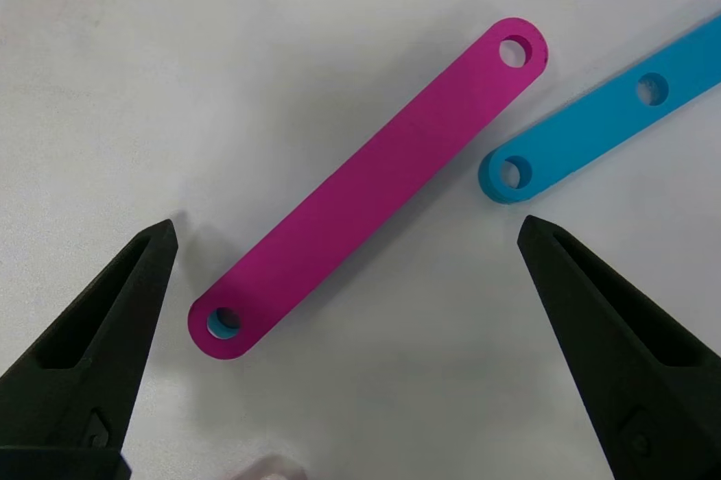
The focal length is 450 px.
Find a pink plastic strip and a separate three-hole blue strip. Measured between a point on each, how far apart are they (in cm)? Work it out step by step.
Pink plastic strip: pixel (333, 221), depth ≈ 12.6 cm
Separate three-hole blue strip: pixel (601, 121), depth ≈ 13.5 cm
Gap in the image plane ≈ 8.8 cm
Depth gap = 13.5 - 12.6 = 0.9 cm
Distance = sqrt(gap in the image plane^2 + depth gap^2) = sqrt(8.8^2 + 0.9^2) = 8.8 cm
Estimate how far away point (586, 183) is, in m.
0.14
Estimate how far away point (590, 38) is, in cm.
14.5
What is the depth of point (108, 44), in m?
0.13
